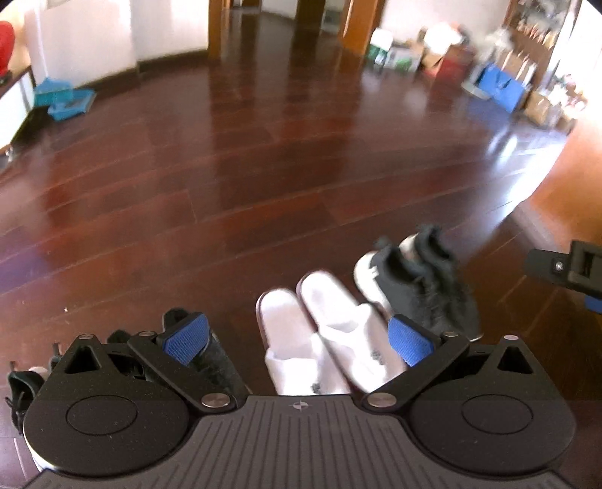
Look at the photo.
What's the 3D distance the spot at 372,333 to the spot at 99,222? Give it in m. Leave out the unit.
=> 0.678
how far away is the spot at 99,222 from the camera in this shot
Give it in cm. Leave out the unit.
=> 57.0
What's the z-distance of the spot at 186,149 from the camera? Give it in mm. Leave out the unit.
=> 758
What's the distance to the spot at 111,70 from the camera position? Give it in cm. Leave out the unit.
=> 109.9
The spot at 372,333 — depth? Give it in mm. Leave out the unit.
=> 476
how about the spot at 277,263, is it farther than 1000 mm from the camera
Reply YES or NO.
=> NO.
